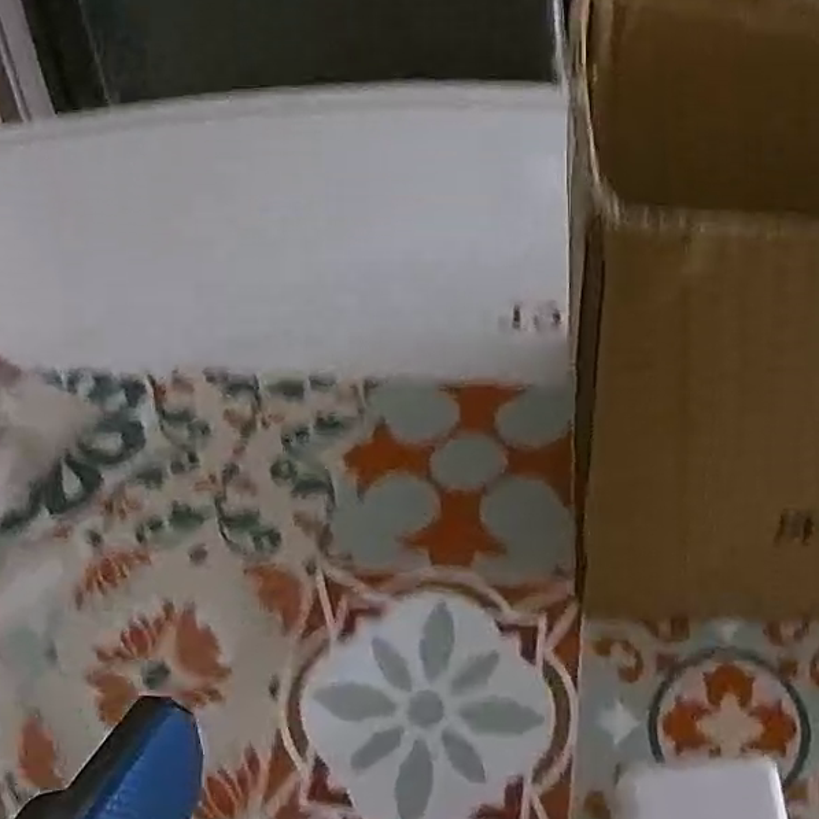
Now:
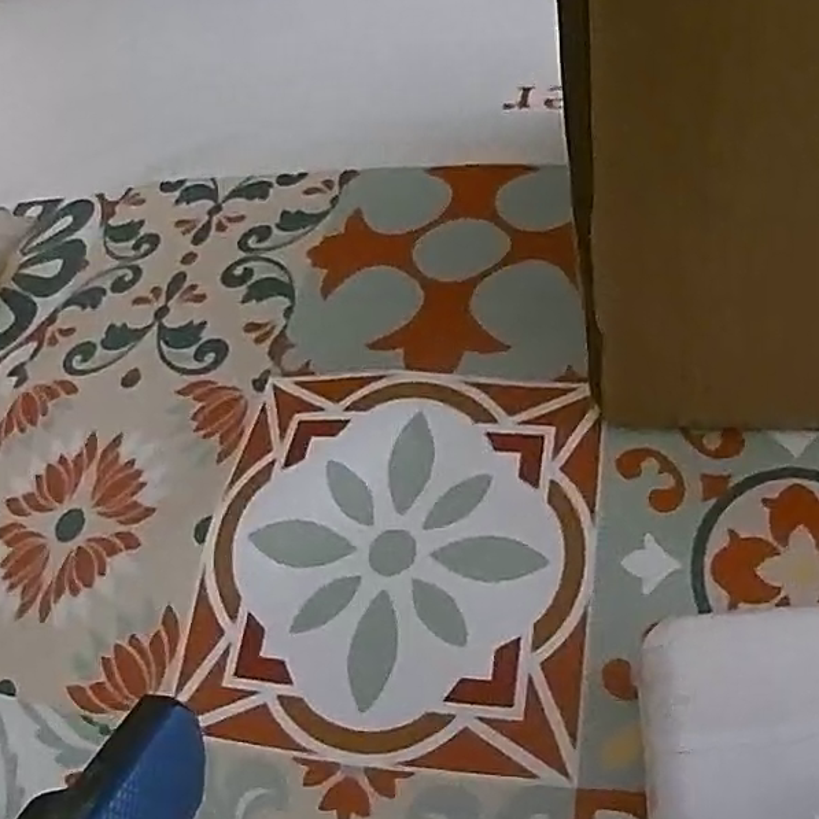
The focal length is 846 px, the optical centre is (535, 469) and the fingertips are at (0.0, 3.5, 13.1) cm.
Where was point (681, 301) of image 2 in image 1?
[645, 541]
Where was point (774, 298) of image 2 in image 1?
[712, 539]
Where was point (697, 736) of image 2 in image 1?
out of view
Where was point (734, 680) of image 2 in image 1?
[679, 805]
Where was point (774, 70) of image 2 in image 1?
[719, 410]
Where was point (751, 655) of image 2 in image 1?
[691, 788]
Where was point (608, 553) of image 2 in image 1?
[587, 713]
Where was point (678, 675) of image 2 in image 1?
[639, 801]
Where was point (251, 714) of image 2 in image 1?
out of view
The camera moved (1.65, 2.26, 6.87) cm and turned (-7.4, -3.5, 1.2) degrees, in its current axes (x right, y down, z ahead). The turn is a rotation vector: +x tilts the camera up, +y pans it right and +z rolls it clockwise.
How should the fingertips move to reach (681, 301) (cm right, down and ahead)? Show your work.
In image 1: (645, 541)
Lens distortion: small
Corrected for the turn = (645, 541) rotated by (7.4, 3.5, -1.2) degrees = (698, 429)
Shift in y = 429 - 301 = 128 px
Pixels from centre = 429 - 469 = -40 px
Depth = (focal length · move down - pixels from centre · move ahead) / shift = (846 · 2.26 - (-40) · 6.87) / 128 = (1911.96 - (-274.8)) / 128 = 2186.76 / 128 = 17.1 cm
Right of the camera = (x - centre x) · depth / focal length = (681 - 535) · 17.1 / 846 = 3.0 cm
Down from the camera = (y - centre y) · depth / focal length = (301 - 469) · 17.1 / 846 = -3.4 cm
From the fingertips = (right, down, depth) - fingertips = (3.0, -3.4, 17.1) - (0.0, 3.5, 13.1) = (3.0, -6.9, 4.0) cm
Between the fingers? no
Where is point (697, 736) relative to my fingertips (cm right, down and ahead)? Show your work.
In image 1: out of view, so can't triangulate
Depth ≈ 13.6 cm
Right of the camera ≈ 2.7 cm
Down from the camera ≈ 4.5 cm
From the fingertips = (right, down, depth) - fingertips = (2.7, 4.5, 13.6) - (0.0, 3.5, 13.1) = (2.7, 1.0, 0.5) cm
Between the fingers? maybe
